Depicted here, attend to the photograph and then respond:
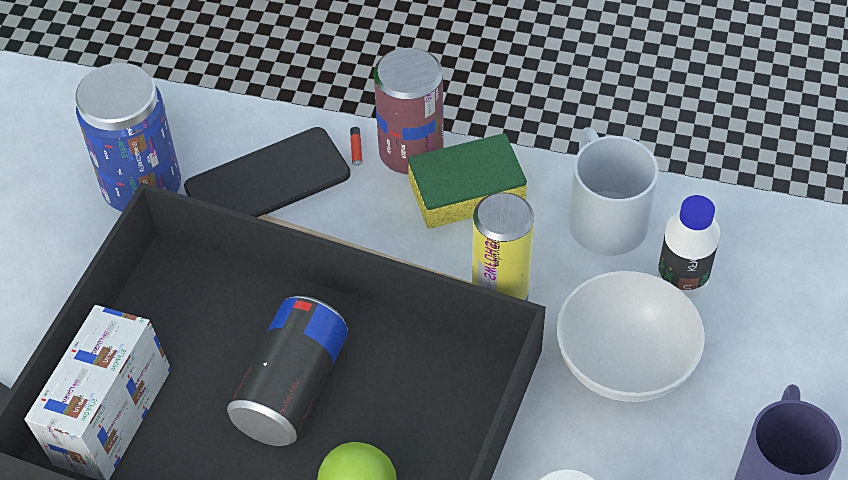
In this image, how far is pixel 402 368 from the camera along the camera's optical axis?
1.315m

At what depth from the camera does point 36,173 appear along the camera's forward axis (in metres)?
1.460

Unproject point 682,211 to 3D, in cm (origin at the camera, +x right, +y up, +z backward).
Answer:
(23.0, 2.5, -128.1)

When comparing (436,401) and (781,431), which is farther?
(436,401)

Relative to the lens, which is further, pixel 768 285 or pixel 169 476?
pixel 768 285

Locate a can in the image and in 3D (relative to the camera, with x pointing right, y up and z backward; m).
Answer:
(503, 244), at (0.068, -0.004, -1.240)

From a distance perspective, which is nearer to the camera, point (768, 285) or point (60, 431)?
point (60, 431)

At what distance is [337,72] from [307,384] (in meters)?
1.222

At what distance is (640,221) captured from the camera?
4.454ft

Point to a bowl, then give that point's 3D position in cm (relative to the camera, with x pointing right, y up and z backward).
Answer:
[630,335], at (19.1, -8.8, -133.0)

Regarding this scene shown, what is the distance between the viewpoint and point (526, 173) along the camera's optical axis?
4.754 ft

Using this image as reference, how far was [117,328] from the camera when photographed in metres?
1.249

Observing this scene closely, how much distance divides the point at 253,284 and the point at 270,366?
0.489 feet

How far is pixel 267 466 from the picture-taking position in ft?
4.130

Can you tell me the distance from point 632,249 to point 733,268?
97 millimetres

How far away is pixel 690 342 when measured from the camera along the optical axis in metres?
1.296

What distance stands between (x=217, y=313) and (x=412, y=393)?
20.4cm

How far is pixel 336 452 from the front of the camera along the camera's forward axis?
3.938 ft

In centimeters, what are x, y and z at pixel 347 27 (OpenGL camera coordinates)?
(-13.1, 36.3, -246.0)
